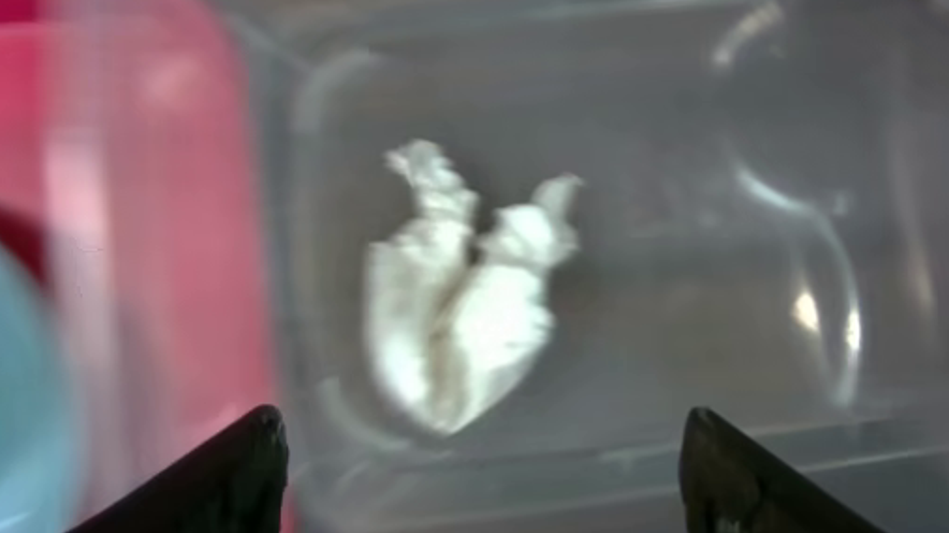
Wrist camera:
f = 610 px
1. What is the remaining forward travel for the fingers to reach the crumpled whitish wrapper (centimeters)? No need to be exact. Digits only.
10
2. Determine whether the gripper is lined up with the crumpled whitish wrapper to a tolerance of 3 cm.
Nope
